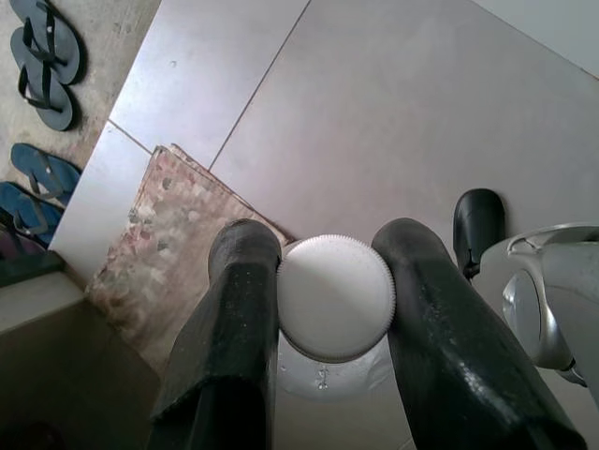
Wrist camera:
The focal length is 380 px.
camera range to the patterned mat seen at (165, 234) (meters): 0.745
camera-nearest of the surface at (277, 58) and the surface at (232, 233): surface at (232, 233)
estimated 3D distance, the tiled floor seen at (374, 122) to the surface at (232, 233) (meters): 0.559
